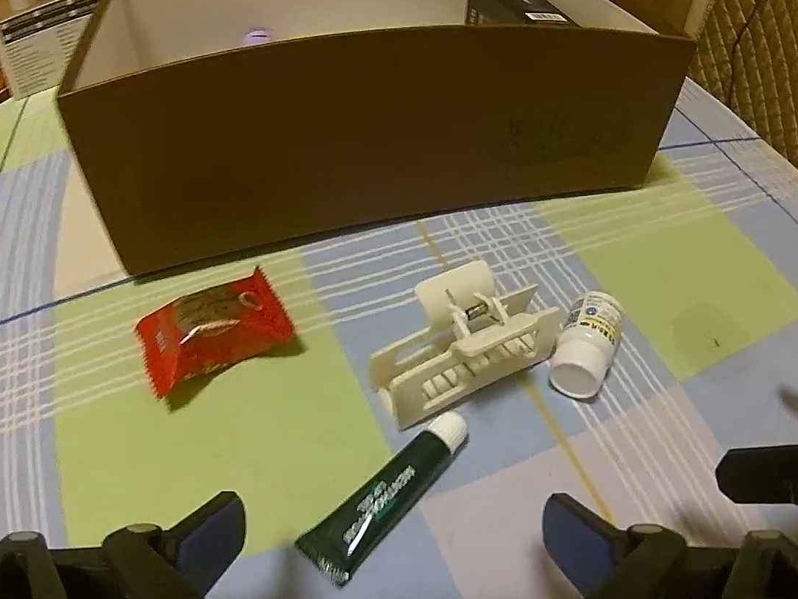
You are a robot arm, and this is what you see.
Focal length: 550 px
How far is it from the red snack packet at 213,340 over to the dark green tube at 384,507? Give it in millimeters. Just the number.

105

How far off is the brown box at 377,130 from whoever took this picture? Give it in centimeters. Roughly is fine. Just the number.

25

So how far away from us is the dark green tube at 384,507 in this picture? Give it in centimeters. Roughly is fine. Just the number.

20

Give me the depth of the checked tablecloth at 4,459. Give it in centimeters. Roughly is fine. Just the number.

21

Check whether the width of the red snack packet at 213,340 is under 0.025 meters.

no

